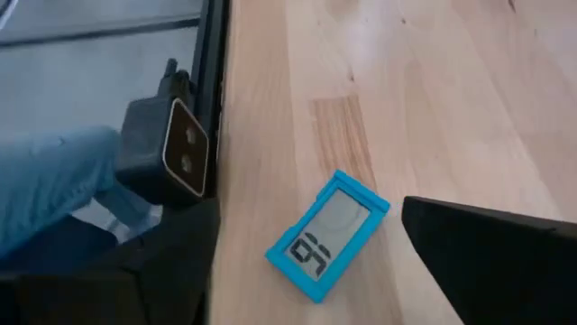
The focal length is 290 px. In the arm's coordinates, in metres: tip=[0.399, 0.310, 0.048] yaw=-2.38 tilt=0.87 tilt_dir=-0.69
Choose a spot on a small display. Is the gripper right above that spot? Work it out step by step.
Small display: pixel (315, 247)
Going straight down, the gripper lands at: (320, 243)
Error right in the image ~ -0.003 m
Error up in the image ~ -0.002 m
Image right, in the arm's axes = (cos(yaw), sin(yaw)) = (cos(-2.38), sin(-2.38)) = (-0.724, -0.690)
Image up, in the arm's axes = (-sin(yaw), cos(yaw)) = (0.690, -0.724)
Move = error right * image right + error up * image up = -0.003 * (-0.724, -0.690) + (-0.002) * (0.690, -0.724) = (0.001, 0.004) m
Target = tip + move = (0.399, 0.310) + (0.001, 0.004) = (0.400, 0.314) m
Length of the move = sqrt(0.001**2 + 0.004**2) = 0.004 m
Lined up (within 0.02 m)? 0.004 < 0.02, so yes
